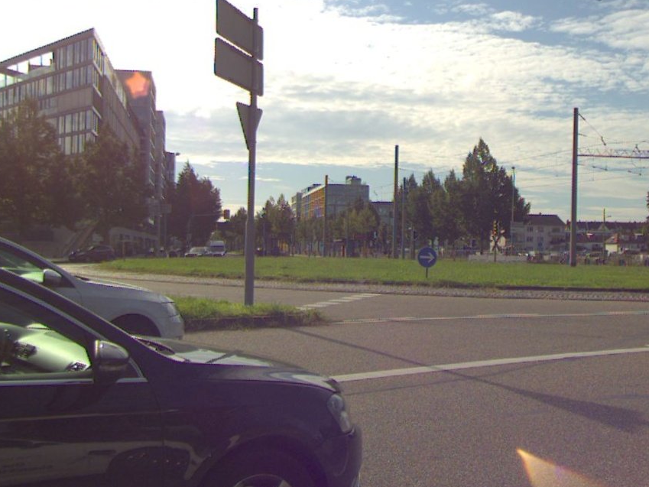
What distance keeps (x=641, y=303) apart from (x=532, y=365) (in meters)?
8.94

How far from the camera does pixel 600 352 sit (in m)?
9.67

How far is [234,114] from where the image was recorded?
12716 mm

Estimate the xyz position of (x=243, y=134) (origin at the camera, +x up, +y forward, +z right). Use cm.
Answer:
(180, 1289, -140)

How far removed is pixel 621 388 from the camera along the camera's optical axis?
7550mm

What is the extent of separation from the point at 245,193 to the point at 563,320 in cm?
583

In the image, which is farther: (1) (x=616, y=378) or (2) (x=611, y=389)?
(1) (x=616, y=378)

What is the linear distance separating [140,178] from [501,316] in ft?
200

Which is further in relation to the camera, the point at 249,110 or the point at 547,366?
the point at 249,110

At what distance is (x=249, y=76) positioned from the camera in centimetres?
1293

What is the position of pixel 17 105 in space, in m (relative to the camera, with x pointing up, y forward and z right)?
(11.24, 63.94, -26.10)

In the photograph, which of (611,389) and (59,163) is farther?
(59,163)

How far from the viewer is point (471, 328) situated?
1186 centimetres

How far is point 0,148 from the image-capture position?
59.7 m

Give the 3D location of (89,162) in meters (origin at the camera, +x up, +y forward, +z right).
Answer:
(7.14, 69.12, -21.58)

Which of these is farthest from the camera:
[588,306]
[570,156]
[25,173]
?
[25,173]

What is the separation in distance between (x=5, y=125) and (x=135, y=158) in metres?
12.5

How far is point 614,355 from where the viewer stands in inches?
371

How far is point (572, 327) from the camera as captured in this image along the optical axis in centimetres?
1207

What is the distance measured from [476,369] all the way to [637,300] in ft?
33.2

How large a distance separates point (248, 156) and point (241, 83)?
121cm

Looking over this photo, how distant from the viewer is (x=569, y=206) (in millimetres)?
41455

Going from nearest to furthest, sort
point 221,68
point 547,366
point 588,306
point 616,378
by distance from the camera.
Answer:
1. point 616,378
2. point 547,366
3. point 221,68
4. point 588,306
